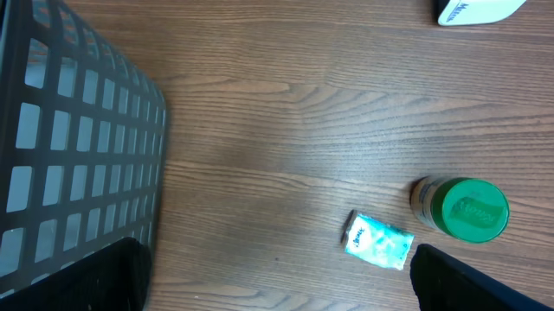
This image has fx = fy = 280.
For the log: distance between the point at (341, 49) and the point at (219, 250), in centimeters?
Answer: That's roughly 32 cm.
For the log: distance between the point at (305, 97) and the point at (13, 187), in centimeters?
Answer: That's roughly 31 cm.
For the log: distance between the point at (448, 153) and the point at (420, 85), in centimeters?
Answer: That's roughly 10 cm.
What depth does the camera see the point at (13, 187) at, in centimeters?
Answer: Depth: 15 cm.
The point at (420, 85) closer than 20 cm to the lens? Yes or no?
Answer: no
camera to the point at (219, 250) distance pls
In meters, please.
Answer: 0.39 m from the camera.
